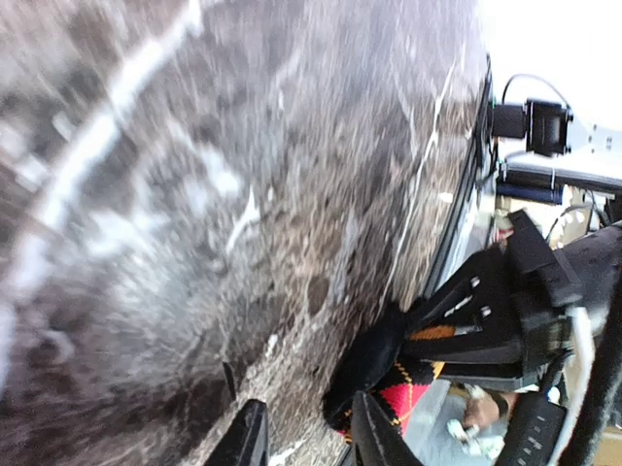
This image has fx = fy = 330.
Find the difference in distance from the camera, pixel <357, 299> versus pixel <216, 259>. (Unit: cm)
7.4
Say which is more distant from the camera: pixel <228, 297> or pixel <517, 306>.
pixel <517, 306>
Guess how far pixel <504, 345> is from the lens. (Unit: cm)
13.0
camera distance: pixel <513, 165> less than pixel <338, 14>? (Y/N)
N
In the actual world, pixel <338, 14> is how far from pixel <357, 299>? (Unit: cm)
12.8
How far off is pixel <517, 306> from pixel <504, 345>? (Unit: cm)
1.9
